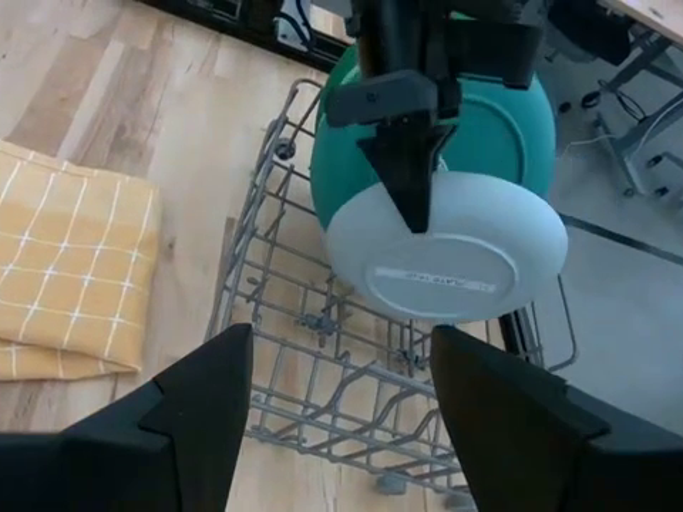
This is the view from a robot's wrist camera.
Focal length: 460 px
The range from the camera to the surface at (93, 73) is 0.5 m.
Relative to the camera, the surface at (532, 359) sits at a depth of 0.6 m.
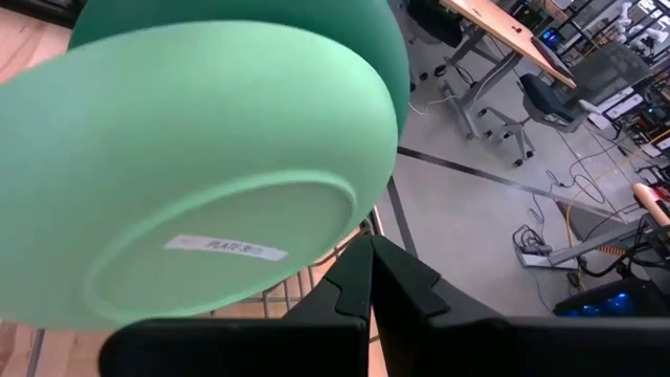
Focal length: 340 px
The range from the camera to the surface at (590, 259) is 2.4 m.
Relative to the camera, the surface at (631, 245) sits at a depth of 2.0 m.
